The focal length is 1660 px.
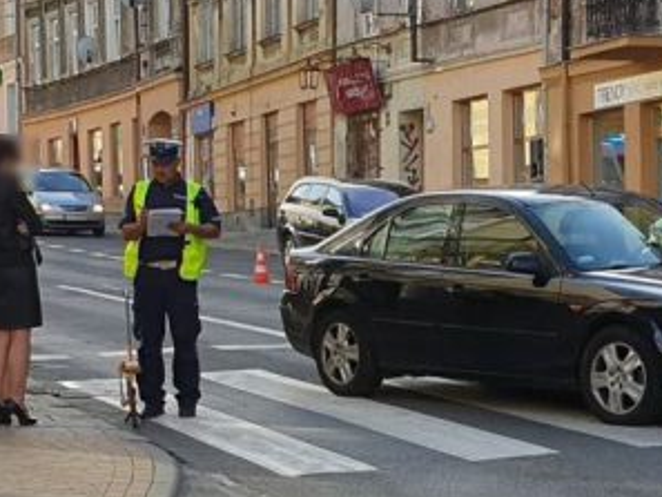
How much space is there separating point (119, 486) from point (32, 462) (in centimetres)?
86

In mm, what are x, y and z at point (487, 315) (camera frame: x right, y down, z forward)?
(992, 425, 10570)

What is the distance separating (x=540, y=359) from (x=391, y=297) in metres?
1.35

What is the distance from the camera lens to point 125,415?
429 inches

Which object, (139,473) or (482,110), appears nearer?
(139,473)

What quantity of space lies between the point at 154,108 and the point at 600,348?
42.6 meters

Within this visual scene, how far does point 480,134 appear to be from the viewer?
109 ft

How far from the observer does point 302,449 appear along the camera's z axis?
949 cm

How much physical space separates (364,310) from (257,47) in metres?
32.9

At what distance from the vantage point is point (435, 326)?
10884 millimetres

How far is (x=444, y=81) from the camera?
111ft

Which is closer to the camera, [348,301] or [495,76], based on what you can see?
[348,301]

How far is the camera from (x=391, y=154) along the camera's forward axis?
3630 cm

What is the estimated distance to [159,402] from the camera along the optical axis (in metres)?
10.7

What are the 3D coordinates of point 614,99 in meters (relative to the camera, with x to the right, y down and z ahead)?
(4.87, -2.57, 28.50)

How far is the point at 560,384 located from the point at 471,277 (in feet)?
3.19

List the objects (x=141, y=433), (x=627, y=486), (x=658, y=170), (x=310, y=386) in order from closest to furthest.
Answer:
1. (x=627, y=486)
2. (x=141, y=433)
3. (x=310, y=386)
4. (x=658, y=170)

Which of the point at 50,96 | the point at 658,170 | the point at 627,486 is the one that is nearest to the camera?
the point at 627,486

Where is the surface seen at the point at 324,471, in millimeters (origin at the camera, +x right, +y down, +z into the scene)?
(-35, 1170, 8760)

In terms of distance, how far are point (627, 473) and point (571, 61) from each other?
2163 cm

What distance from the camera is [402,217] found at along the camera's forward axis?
1161 centimetres

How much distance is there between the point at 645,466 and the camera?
8524mm

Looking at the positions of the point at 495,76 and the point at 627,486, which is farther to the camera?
the point at 495,76
